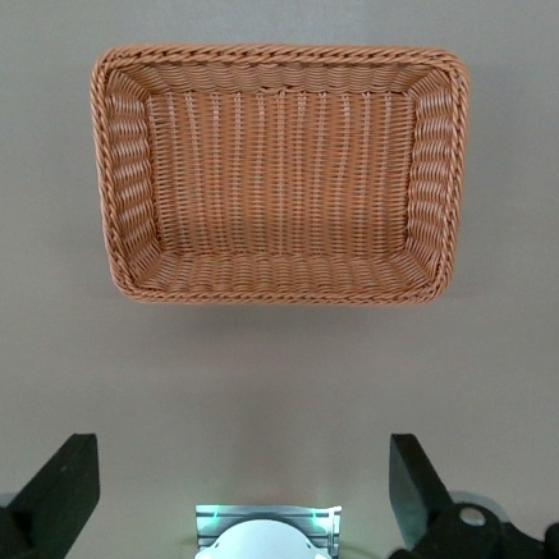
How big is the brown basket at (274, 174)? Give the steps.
Real size ≈ 34.1 cm
Opposite edges: (99, 172), (462, 176)
Apparent size = √((462 − 99)² + (176 − 172)²) = 363 px
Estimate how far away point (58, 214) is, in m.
0.540
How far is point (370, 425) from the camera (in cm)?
61.6
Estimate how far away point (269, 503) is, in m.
0.651
